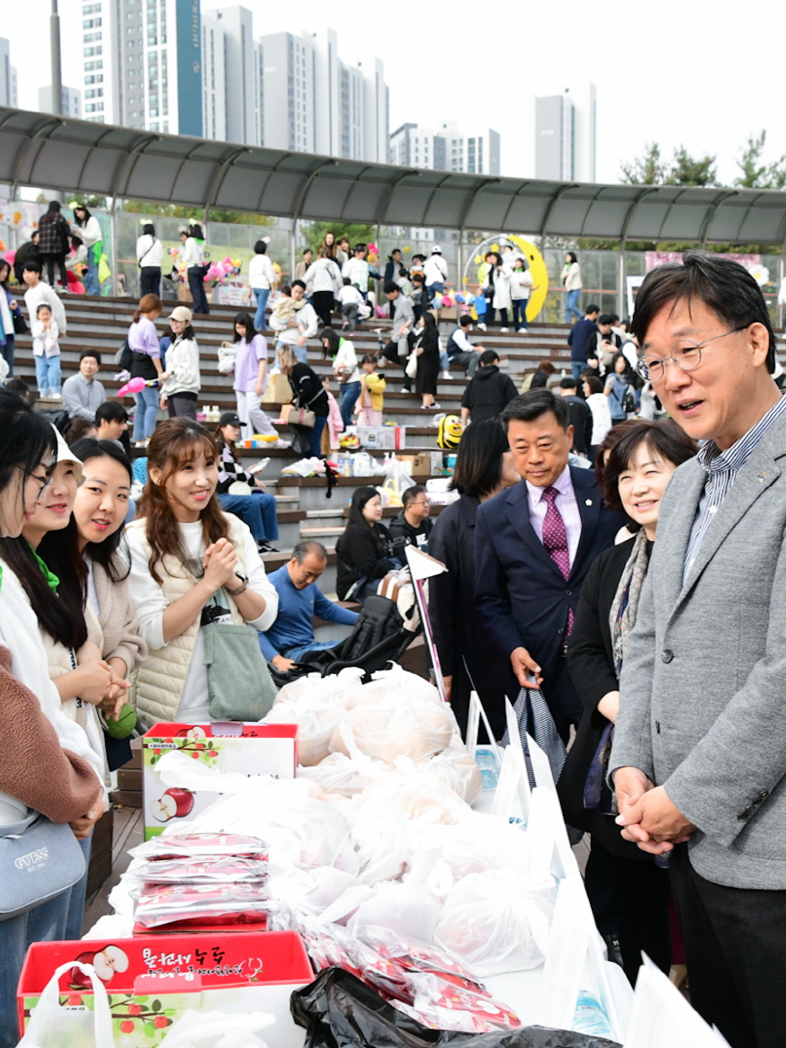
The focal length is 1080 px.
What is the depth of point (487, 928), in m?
2.373
